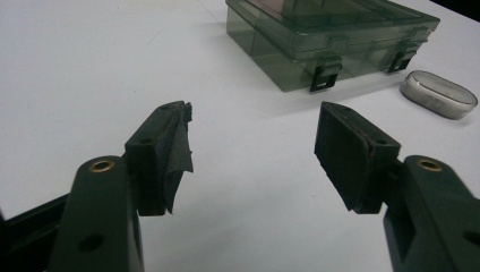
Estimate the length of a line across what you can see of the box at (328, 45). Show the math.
Physical span ~ 19.5 cm
Opposite edges: (240, 45), (419, 45)
Span in pixels = 419 - 240 = 179 px
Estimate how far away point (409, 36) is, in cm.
25.4
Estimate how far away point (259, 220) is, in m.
0.139
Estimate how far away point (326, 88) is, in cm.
24.1
